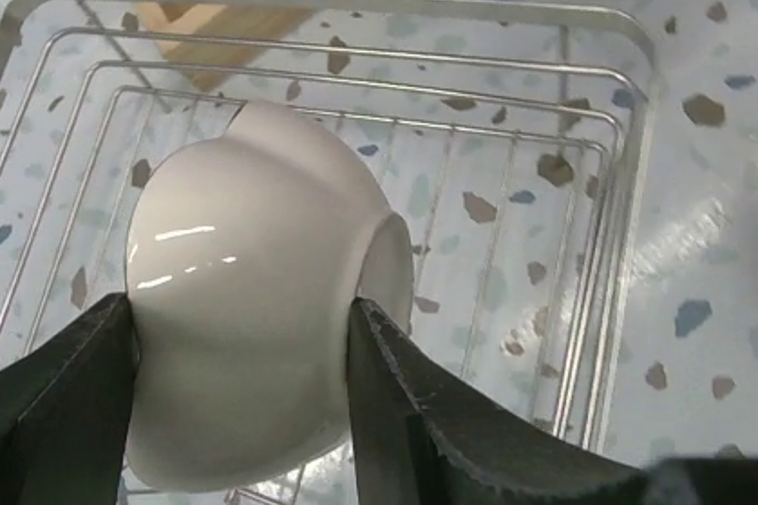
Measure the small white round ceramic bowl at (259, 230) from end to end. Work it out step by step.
True span ~ 8.3 cm
Endpoints: (269, 104), (269, 476)
Span in the image = 476 - 104 = 372 px
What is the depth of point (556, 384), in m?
0.32
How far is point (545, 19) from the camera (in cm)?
25.6
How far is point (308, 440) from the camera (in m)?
0.14
